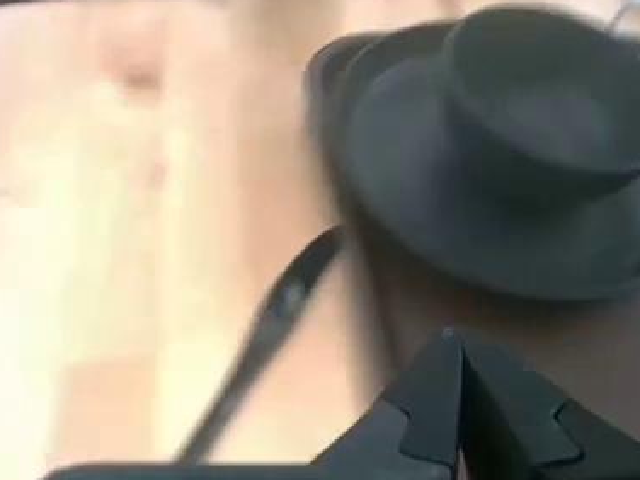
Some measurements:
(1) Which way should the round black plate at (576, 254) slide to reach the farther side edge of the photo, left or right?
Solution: left
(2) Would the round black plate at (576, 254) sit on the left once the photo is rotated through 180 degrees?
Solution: yes
